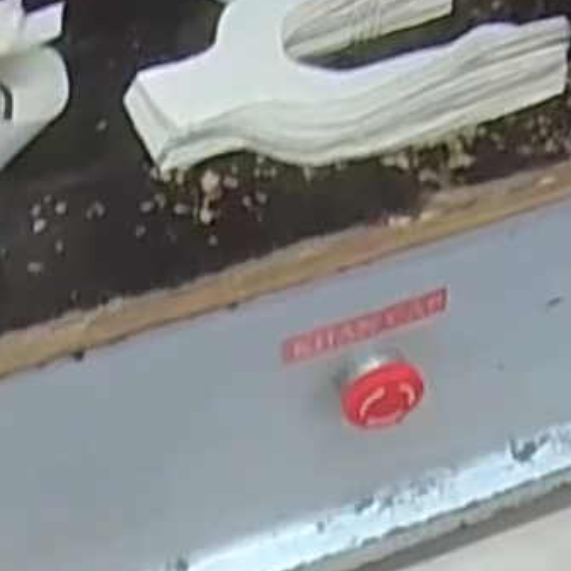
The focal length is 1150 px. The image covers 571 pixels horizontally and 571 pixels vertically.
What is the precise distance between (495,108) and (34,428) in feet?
1.690

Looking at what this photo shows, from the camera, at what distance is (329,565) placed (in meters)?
0.617

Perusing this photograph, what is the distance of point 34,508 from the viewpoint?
35.42 inches

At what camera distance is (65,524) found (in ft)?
2.964

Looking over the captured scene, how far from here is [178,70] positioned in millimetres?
518

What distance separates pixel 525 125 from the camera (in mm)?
506

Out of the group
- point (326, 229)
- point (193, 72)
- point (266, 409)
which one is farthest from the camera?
point (266, 409)

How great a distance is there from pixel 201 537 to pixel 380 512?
313 mm

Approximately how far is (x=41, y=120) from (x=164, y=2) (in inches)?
4.16

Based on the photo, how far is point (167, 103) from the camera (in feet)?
1.655

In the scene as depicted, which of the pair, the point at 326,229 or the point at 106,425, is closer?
the point at 326,229

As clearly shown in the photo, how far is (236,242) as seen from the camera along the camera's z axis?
468mm

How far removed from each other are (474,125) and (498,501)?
237 mm

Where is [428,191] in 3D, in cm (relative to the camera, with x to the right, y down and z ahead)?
(6.0, -3.9, 48.3)

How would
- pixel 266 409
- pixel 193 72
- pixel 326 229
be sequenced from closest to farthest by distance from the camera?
pixel 326 229 < pixel 193 72 < pixel 266 409

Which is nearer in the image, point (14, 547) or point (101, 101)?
point (101, 101)

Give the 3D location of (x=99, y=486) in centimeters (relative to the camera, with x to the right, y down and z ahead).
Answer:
(-14.6, 15.8, 89.7)

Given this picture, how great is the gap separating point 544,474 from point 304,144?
26.1 centimetres

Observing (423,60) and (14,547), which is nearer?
(423,60)

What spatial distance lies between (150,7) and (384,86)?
6.26 inches

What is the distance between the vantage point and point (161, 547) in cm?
90.2

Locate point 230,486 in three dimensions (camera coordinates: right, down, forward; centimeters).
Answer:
(-4.3, 15.7, 88.8)

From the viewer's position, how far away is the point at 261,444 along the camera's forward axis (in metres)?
0.878
